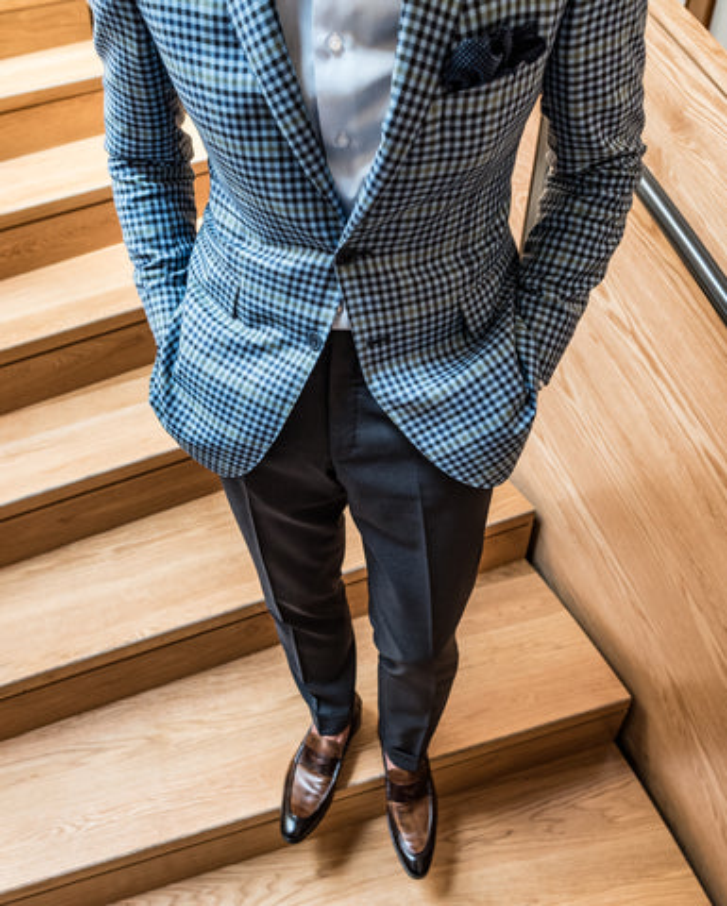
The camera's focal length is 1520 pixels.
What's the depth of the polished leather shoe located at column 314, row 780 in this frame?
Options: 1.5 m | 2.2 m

2.2 m

